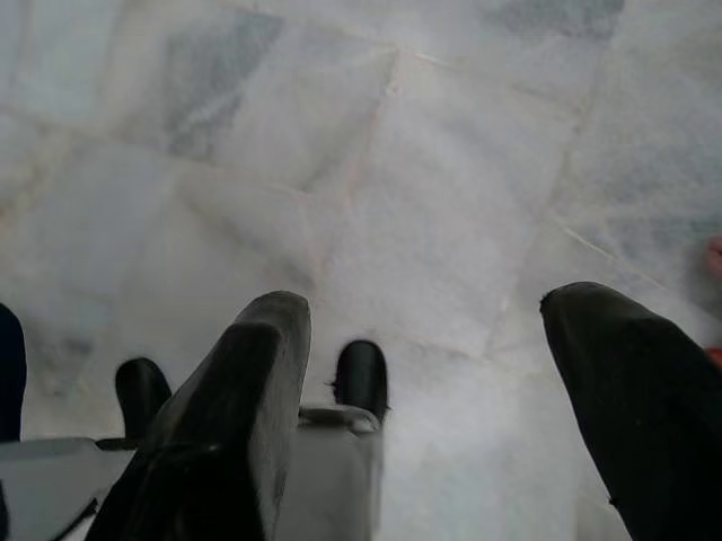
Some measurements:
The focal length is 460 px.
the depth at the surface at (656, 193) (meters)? I'd estimate 0.638 meters.
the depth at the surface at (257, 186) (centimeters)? It's about 64.4 centimeters away.
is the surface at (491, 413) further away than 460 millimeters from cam yes
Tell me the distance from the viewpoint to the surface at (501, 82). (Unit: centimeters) I'd estimate 64.1 centimeters.
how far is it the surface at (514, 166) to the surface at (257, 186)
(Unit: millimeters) The distance is about 366 millimeters.
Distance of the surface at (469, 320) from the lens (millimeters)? I'd say 636 millimeters.
